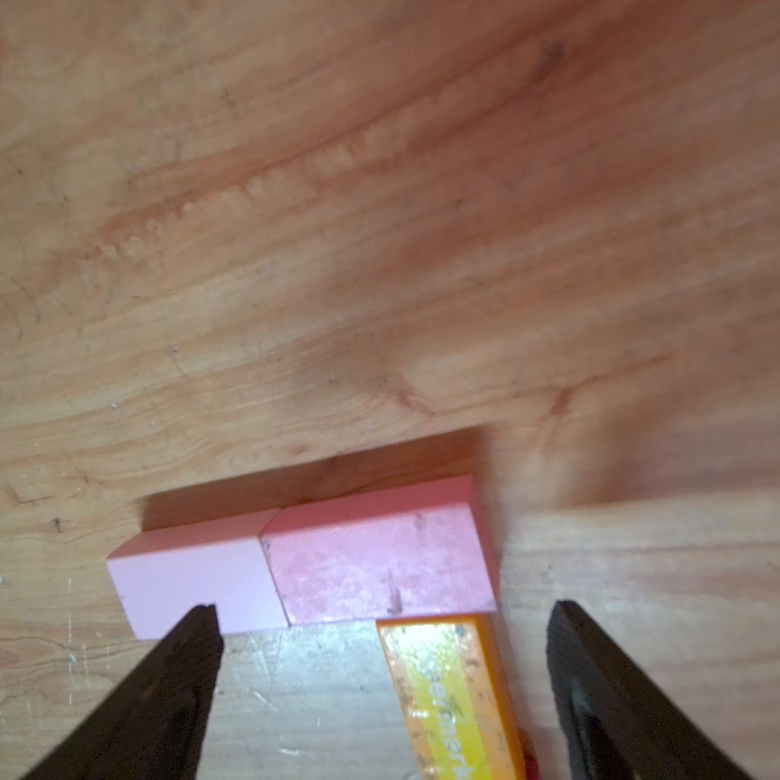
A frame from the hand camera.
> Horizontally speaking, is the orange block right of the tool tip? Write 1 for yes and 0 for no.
1
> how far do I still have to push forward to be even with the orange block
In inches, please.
0.4in
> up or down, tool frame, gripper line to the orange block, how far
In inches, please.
Down: 1.5in
